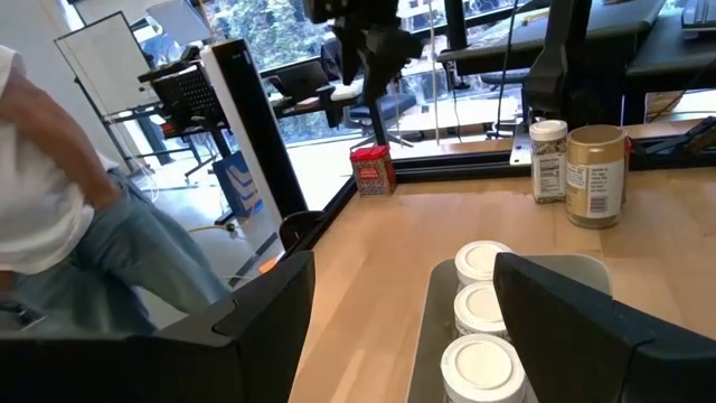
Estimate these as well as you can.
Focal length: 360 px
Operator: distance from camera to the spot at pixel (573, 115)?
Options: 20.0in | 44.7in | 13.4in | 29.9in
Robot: 20.0in
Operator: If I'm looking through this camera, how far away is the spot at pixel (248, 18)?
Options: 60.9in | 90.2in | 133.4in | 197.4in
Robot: 133.4in
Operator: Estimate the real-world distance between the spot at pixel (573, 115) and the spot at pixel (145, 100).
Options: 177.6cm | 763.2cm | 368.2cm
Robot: 368.2cm
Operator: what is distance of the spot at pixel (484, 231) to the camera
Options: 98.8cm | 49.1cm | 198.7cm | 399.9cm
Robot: 49.1cm
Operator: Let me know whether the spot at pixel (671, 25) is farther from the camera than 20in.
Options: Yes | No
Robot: Yes
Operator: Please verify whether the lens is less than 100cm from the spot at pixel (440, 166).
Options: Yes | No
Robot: Yes
